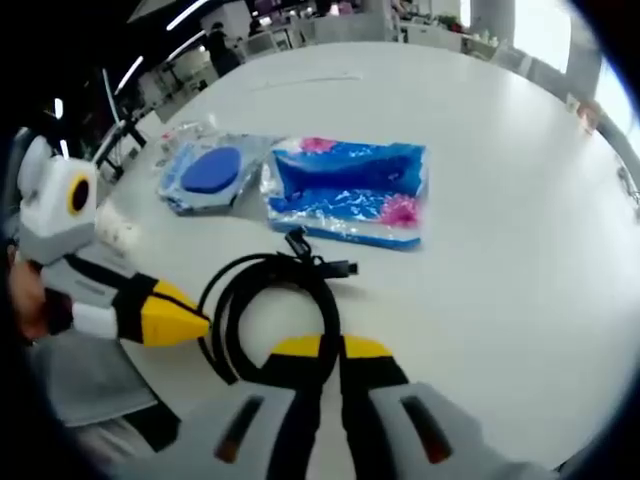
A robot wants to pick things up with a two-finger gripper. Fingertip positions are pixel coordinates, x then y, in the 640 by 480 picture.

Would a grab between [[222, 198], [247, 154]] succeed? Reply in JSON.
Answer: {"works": false, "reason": "misses"}

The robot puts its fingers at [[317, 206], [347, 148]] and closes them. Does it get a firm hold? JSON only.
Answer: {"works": true}

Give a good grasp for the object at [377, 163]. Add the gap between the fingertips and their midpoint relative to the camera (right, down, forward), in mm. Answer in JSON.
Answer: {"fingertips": [[296, 199], [323, 151]], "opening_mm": 60, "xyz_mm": [-17, -63, 180]}

